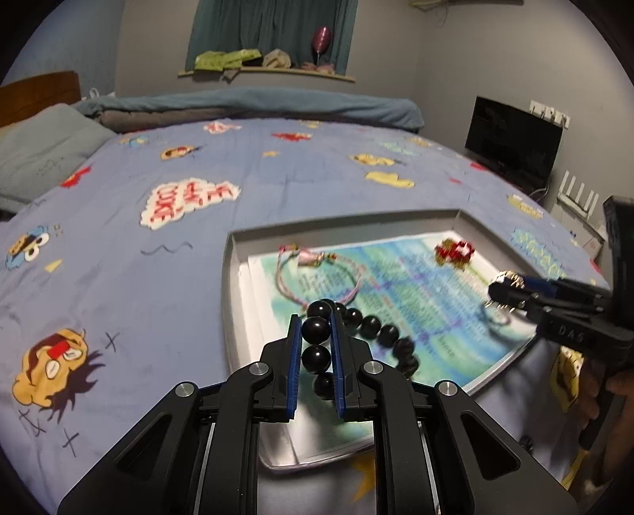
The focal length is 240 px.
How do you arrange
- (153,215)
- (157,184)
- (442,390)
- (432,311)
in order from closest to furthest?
1. (442,390)
2. (432,311)
3. (153,215)
4. (157,184)

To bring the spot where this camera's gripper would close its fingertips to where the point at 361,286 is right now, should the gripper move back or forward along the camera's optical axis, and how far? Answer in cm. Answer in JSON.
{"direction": "forward", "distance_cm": 8.0}

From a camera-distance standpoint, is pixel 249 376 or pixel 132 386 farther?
pixel 132 386

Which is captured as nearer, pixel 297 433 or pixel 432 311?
pixel 297 433

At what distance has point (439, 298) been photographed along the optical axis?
0.203m

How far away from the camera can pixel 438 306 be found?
195mm

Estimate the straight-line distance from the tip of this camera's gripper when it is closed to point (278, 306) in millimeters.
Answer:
63

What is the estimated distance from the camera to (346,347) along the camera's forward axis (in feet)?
0.295

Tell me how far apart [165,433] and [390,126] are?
133.5cm

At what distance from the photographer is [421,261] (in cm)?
24.4

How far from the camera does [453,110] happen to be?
1.528 metres

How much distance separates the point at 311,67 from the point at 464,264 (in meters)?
2.599

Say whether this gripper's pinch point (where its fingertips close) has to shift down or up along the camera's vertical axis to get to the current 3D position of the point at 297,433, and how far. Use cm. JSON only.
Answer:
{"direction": "down", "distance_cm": 6.0}

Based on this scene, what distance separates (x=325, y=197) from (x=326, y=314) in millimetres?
247

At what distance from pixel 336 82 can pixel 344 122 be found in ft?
4.276

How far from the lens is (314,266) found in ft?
0.746

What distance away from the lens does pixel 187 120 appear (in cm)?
79.7

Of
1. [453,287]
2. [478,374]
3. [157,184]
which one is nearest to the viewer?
[478,374]

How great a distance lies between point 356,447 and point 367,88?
260.8cm

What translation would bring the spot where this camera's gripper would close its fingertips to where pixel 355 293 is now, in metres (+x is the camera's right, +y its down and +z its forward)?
(0.033, -0.008, 0.072)

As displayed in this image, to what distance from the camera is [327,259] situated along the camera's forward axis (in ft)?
0.776

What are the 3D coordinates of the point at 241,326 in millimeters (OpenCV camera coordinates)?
(-53, 45, 161)

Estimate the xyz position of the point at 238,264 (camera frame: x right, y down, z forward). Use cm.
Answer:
(-7.1, 0.3, 21.4)

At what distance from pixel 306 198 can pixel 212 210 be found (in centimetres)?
13.1

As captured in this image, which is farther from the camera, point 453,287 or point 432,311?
point 453,287

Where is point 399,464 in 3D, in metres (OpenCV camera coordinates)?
(0.019, 0.045, 0.038)

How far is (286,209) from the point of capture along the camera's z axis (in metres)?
0.310
